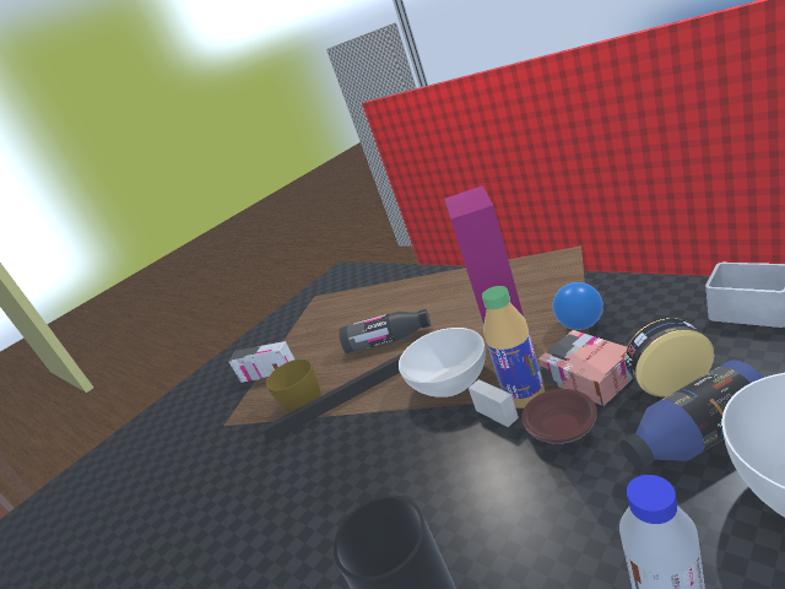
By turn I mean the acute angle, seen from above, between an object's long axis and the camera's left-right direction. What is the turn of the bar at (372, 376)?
22°
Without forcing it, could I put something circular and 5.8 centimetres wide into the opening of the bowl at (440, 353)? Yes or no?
yes
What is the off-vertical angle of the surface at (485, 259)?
0°
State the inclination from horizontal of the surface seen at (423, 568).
90°
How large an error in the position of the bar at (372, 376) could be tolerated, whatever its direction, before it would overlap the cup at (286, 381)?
1.2 centimetres
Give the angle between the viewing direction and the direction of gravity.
64°
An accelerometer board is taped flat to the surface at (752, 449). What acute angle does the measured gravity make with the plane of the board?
31°
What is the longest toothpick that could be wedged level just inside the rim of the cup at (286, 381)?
7.1 centimetres
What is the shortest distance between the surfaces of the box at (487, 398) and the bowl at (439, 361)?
1.5 centimetres
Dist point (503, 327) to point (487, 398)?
9.3 centimetres
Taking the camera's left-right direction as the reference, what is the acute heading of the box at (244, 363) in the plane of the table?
12°
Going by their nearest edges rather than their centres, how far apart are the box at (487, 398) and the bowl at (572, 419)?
1.4 centimetres
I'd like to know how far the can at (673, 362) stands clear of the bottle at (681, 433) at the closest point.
1.5 centimetres
